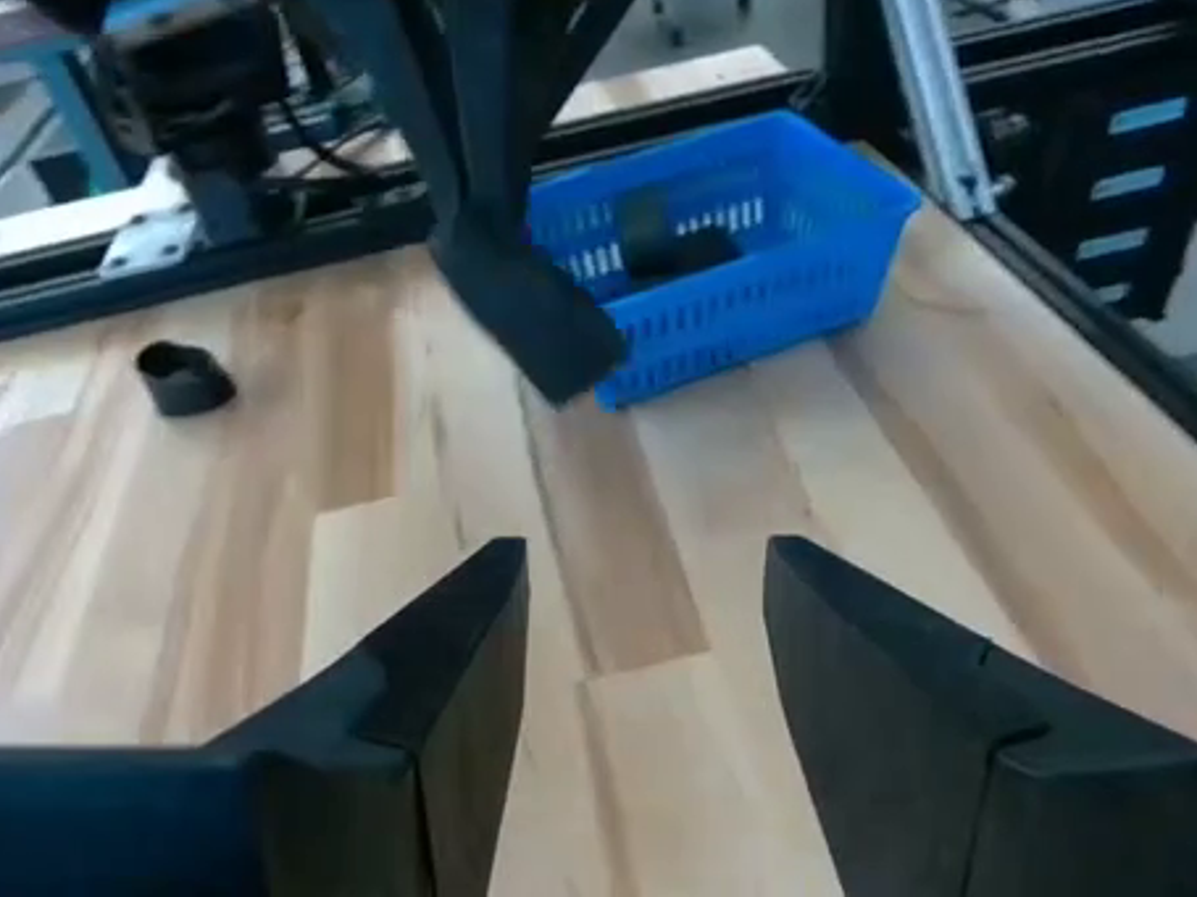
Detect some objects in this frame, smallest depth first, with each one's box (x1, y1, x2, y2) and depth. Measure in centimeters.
- blue plastic basket: [529, 110, 918, 410]; 39.2 cm
- black cylindrical plastic part: [137, 342, 237, 418]; 39.4 cm

